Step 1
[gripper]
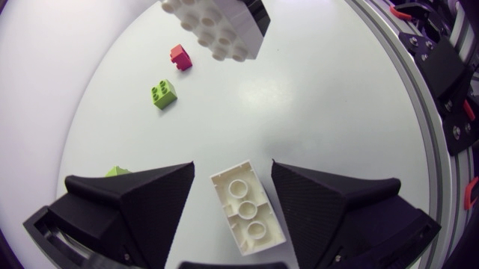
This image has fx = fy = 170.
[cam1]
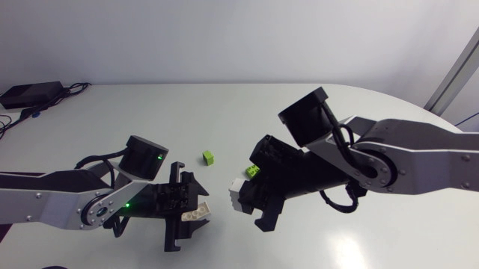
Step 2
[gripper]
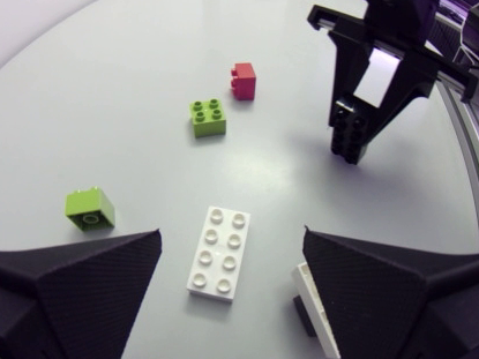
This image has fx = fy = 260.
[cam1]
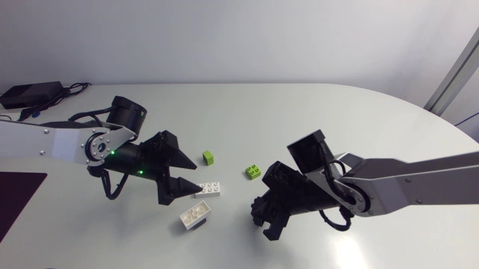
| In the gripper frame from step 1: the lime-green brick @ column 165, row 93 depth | 9 inches |
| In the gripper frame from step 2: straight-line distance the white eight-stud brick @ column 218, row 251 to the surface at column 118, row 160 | 5 inches |
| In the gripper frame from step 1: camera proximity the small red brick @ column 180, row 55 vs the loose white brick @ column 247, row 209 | The loose white brick |
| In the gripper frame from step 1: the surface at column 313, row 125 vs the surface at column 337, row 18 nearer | The surface at column 313, row 125 |
